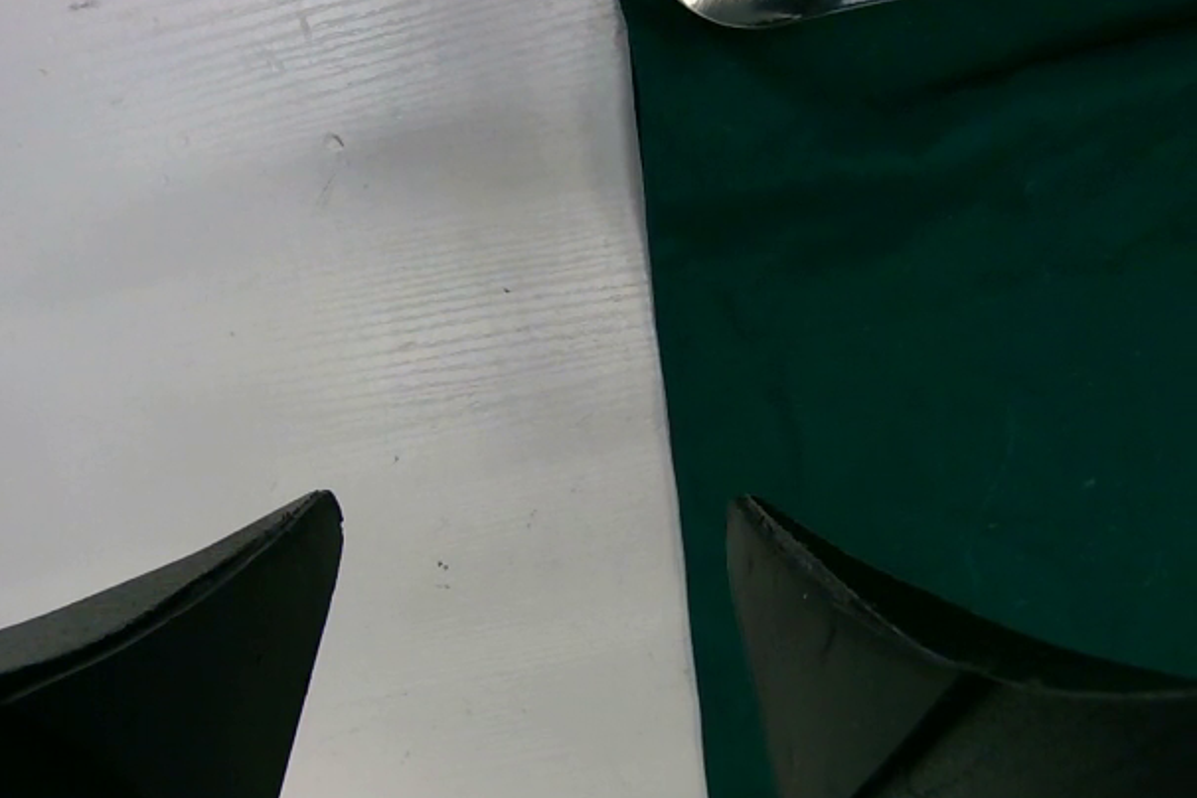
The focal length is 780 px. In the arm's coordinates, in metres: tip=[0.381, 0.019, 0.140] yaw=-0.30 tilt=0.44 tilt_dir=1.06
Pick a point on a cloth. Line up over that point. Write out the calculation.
Cloth: pixel (923, 204)
Spot straight below the gripper: (515, 308)
Error right in the picture: about 0.133 m
Error up in the picture: about 0.035 m
Picture right, in the arm's axes = (cos(yaw), sin(yaw)) = (cos(-0.30), sin(-0.30)) = (0.955, -0.296)
Picture up, in the arm's axes = (-sin(yaw), cos(yaw)) = (0.296, 0.955)
Move = error right * picture right + error up * picture up = 0.133 * (0.955, -0.296) + 0.035 * (0.296, 0.955) = (0.137, -0.006) m
Goal = tip + move = (0.381, 0.019) + (0.137, -0.006) = (0.518, 0.013) m
Length of the move = sqrt(0.137^2 + (-0.006)^2) = 0.137 m
Already lined up (within 0.02 m)? 0.137 >= 0.02, so no
